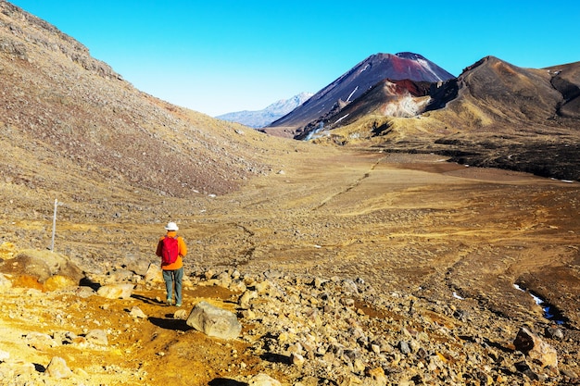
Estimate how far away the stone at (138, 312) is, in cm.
686.3
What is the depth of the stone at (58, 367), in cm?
430.7
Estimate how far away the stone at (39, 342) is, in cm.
519.1
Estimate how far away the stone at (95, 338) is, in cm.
573.0
